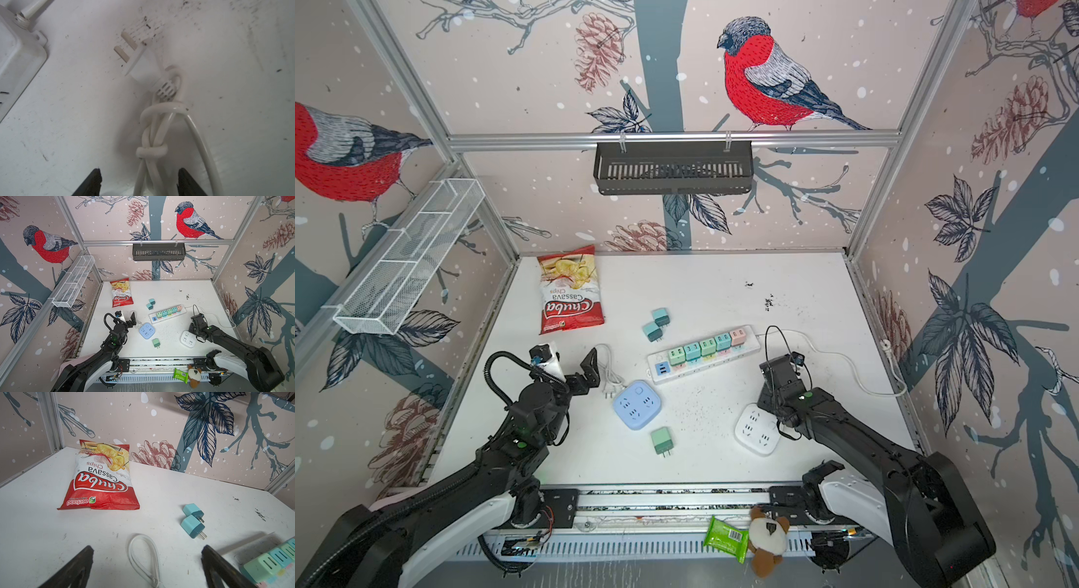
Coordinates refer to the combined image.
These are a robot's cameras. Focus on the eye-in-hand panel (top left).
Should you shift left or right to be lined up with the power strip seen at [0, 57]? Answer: Confirmed: left.
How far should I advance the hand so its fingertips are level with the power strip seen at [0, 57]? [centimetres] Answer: Approximately 6.0 cm.
